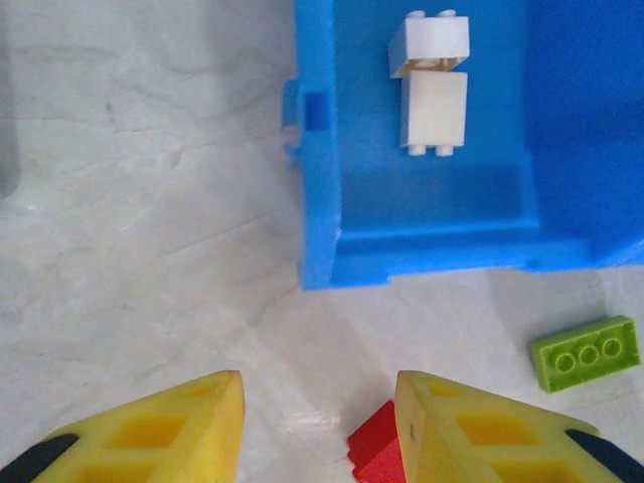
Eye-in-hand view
Actual length of the green lego near (x=582, y=354), please. (in cm)
6.6 cm
Grasp planning: width of the green lego near (x=582, y=354)? (in cm)
3.4 cm
i need the depth for the red lego near (x=374, y=455)
(in cm)
21.8 cm
